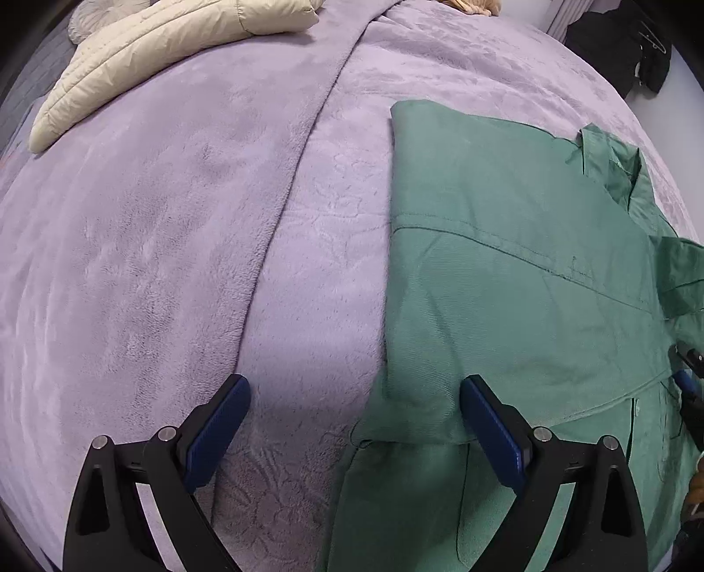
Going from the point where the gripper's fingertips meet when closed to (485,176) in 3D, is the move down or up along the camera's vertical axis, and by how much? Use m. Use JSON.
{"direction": "up", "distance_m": 0.116}

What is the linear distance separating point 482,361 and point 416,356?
3.7 cm

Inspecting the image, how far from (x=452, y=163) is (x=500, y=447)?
159mm

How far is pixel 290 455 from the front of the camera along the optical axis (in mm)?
115

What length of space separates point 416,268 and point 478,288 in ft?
0.12

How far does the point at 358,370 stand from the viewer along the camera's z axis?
0.13m

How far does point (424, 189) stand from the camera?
0.14 m

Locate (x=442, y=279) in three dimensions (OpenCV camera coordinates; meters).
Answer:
(0.044, -0.009, 0.129)

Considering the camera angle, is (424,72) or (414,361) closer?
(414,361)

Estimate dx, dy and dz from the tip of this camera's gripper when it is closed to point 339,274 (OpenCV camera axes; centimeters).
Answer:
(-0.7, -4.7, 1.1)

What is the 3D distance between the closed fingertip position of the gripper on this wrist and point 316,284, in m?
0.05

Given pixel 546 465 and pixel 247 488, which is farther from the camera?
pixel 247 488

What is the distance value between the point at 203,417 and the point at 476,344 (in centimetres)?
12.4

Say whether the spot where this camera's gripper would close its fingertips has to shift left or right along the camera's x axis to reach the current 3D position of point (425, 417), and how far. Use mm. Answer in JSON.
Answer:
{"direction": "right", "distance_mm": 33}

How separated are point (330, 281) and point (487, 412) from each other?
97 mm

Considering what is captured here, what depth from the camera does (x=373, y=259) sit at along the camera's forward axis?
0.14m

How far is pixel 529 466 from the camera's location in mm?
54

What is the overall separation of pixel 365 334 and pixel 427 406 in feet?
0.15

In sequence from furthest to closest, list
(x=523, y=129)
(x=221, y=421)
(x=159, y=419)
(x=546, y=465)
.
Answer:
(x=523, y=129) → (x=159, y=419) → (x=221, y=421) → (x=546, y=465)

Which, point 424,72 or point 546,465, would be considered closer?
point 546,465

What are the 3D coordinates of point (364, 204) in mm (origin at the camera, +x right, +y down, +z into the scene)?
(6, -55, 155)

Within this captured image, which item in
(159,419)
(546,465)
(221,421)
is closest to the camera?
(546,465)

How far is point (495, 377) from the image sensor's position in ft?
0.40

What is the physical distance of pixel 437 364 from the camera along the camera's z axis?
11.7 centimetres

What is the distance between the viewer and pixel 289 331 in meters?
0.13

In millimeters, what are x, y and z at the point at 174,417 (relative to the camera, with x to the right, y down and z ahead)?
(-94, 63, 107)

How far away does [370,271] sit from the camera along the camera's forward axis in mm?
143
